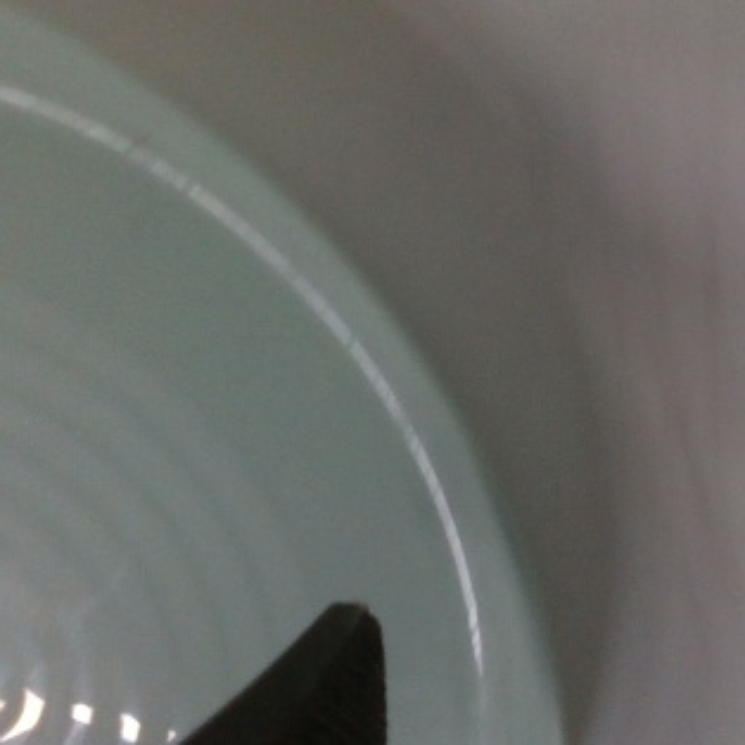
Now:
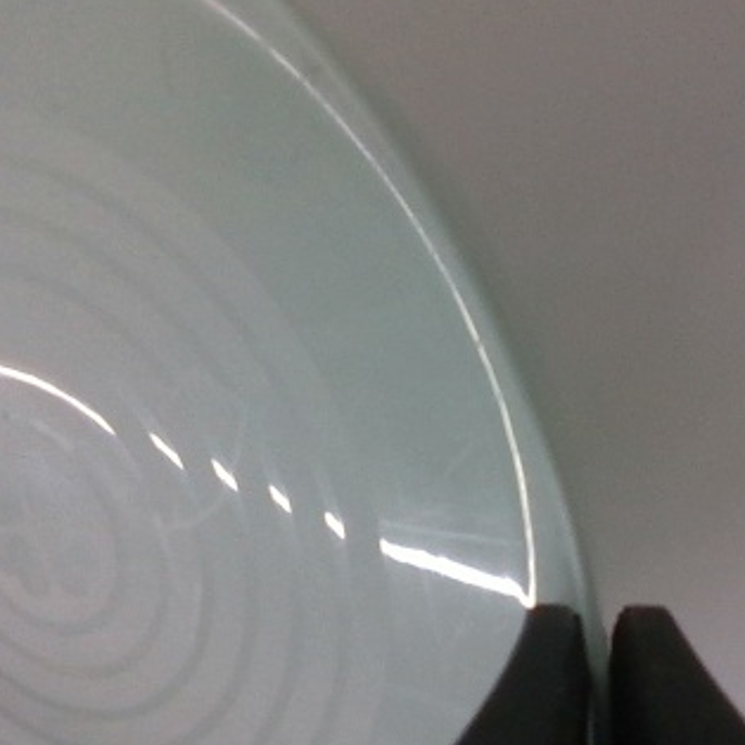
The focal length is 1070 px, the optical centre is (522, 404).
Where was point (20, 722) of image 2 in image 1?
out of view
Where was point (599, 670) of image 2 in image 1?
on the gripper
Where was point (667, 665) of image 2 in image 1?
on the gripper
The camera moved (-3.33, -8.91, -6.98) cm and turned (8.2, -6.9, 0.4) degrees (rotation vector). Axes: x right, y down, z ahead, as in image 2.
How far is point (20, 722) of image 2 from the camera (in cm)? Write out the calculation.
In image 1: out of view, so can't triangulate
Estimated depth: about 15.8 cm
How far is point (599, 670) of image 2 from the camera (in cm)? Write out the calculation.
In image 1: it moves with the camera, so can't triangulate
Estimated depth: about 11.6 cm
